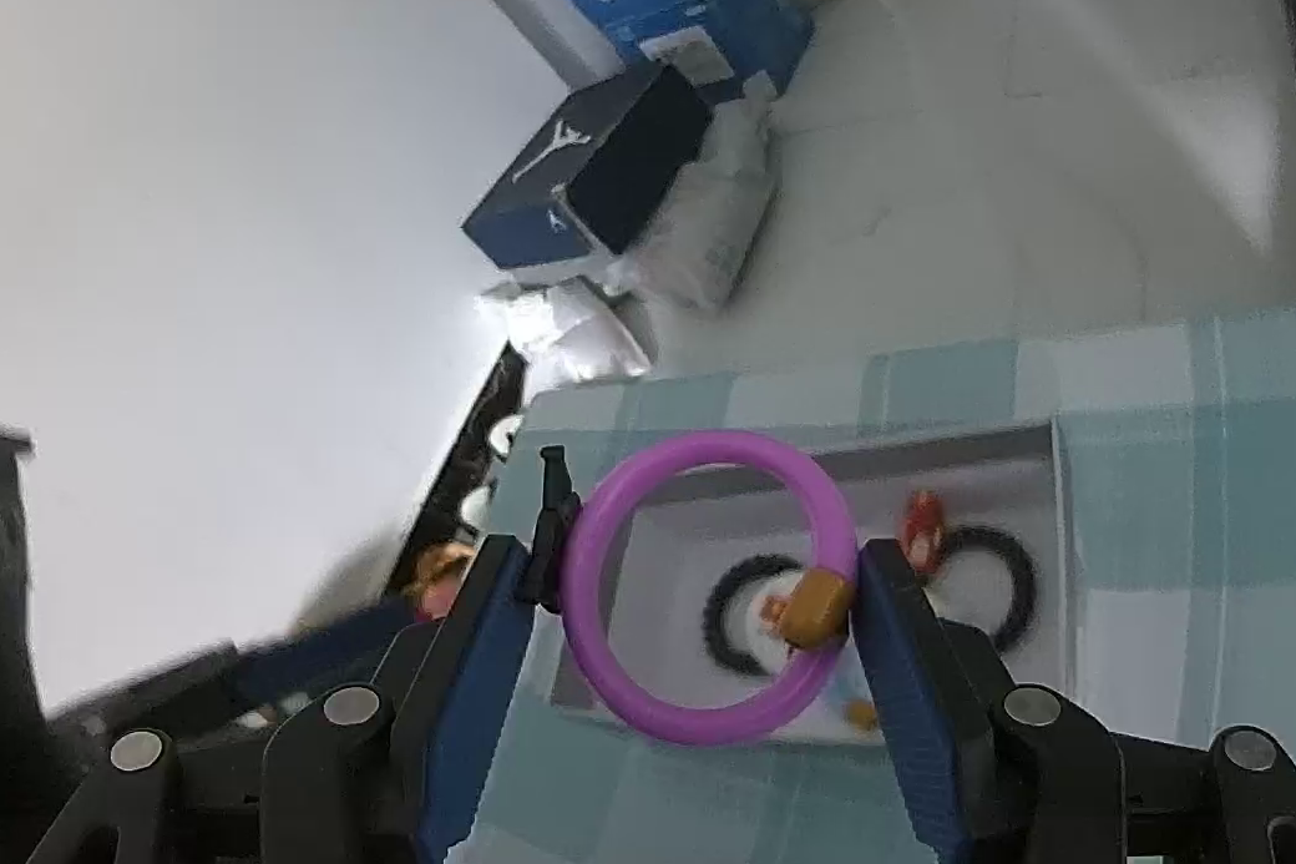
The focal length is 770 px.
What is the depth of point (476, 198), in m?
1.197
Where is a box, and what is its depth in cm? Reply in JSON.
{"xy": [575, 196], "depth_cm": 100.9}
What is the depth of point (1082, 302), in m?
0.789
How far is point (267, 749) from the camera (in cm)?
6.2
